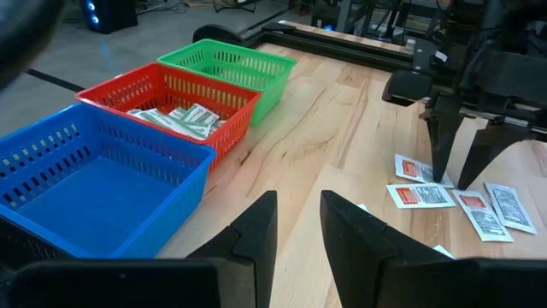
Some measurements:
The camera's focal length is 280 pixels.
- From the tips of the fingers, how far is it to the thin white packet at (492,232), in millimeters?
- 245 millimeters
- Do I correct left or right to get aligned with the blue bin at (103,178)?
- left
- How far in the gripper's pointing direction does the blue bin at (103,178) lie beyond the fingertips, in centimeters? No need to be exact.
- 14 centimeters
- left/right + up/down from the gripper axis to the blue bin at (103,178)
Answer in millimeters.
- 172 millimeters to the left; 52 millimeters down
